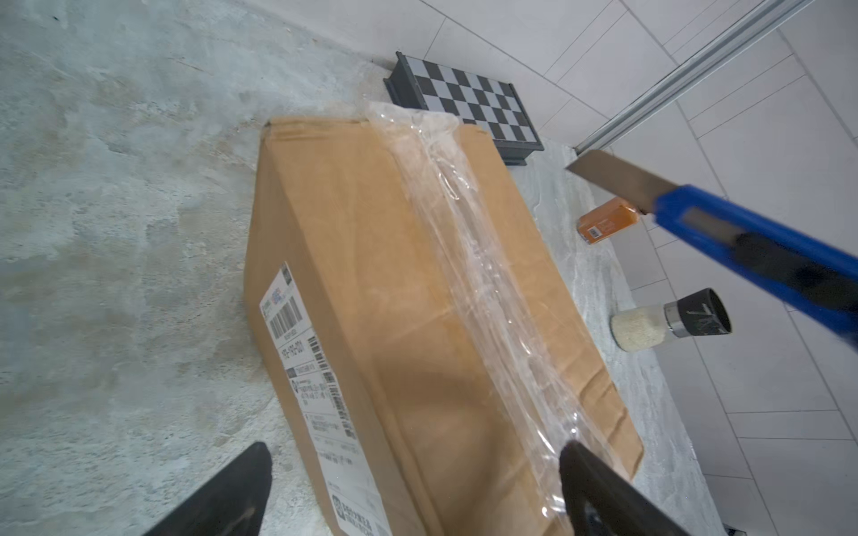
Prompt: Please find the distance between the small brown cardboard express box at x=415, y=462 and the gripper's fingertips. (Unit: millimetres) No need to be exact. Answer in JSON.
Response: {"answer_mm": 4}

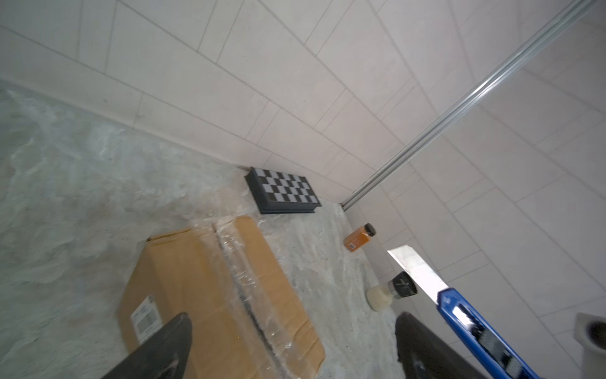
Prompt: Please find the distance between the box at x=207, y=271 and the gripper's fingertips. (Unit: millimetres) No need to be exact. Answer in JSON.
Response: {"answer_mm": 136}

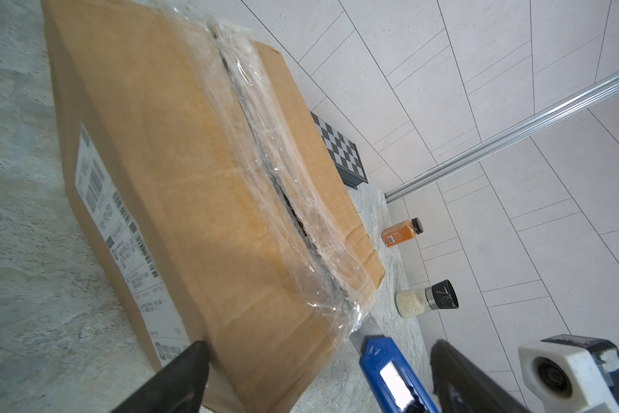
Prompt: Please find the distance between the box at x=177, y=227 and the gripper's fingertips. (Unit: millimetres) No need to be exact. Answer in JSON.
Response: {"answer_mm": 73}

